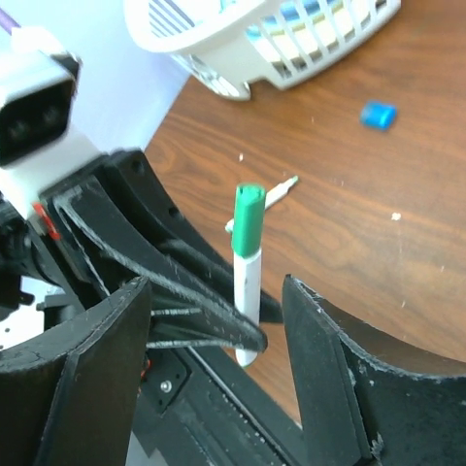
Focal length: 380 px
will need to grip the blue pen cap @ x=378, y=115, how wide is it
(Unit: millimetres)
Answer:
36 millimetres
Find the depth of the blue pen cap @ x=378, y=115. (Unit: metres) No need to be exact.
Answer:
0.41 metres
